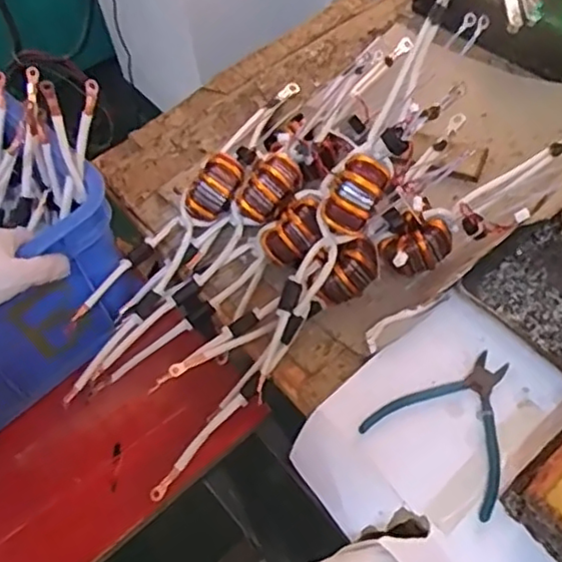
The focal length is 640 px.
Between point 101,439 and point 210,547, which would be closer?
point 101,439

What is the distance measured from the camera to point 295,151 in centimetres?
72.9

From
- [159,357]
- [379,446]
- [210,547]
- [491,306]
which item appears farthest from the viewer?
[210,547]

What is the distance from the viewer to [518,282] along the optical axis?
648 millimetres

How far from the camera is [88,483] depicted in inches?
25.61

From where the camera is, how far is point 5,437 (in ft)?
2.227

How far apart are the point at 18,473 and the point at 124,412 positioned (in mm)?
119

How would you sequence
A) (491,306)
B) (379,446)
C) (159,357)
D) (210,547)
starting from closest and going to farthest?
(379,446), (491,306), (159,357), (210,547)

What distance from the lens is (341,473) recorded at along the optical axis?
22.40 inches

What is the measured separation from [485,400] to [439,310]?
97mm

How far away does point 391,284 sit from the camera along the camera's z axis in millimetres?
691

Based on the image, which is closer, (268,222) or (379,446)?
(379,446)

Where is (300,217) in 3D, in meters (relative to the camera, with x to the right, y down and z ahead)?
(0.020, -0.066, 0.665)

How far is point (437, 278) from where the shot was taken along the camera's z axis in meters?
0.682

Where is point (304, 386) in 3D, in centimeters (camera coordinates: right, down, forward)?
(2.3, 10.4, 63.0)

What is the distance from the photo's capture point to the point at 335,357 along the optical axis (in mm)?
651

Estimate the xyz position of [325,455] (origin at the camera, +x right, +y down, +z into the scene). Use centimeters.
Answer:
(4.0, 15.8, 58.0)

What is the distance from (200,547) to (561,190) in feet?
2.471

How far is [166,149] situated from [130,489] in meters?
0.429

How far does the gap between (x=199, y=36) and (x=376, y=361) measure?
112.1cm

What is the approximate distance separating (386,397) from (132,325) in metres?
0.278

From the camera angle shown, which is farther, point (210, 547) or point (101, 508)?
point (210, 547)

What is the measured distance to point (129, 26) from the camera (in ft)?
4.986
